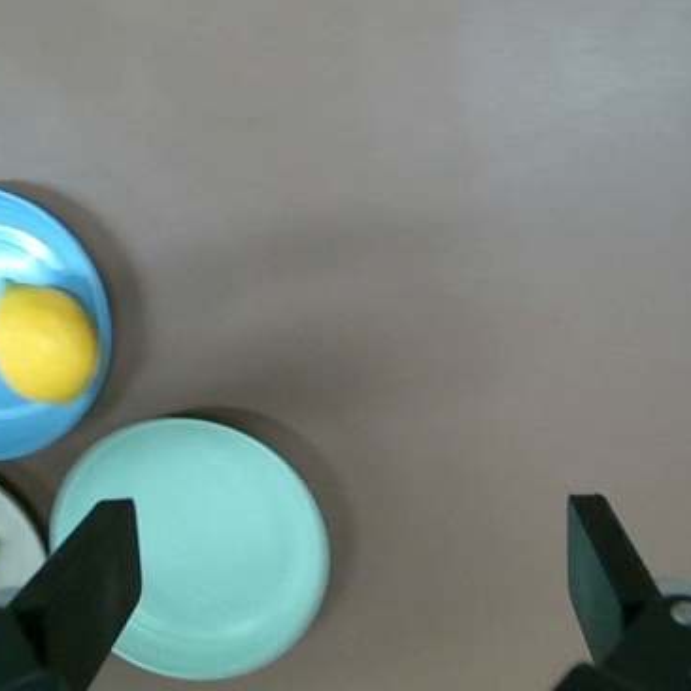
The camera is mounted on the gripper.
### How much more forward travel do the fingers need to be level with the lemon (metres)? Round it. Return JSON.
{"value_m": 0.30}

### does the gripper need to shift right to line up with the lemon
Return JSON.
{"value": false}

